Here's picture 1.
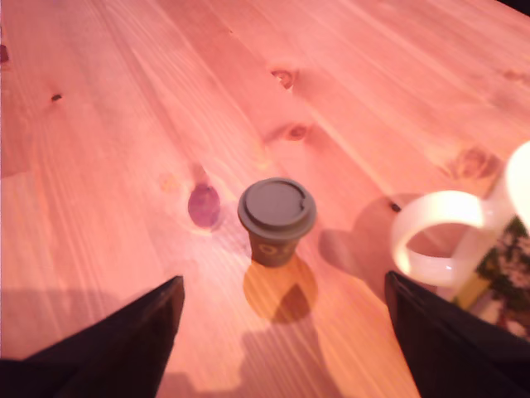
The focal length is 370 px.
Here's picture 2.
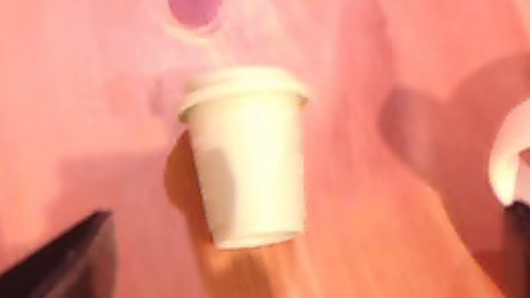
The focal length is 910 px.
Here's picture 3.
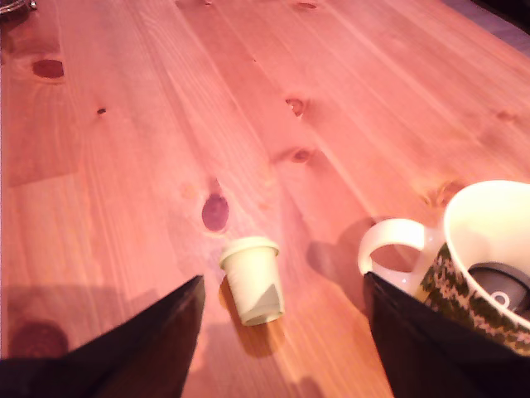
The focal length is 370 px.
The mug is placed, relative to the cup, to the right in this shot.
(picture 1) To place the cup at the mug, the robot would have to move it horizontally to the right in the image.
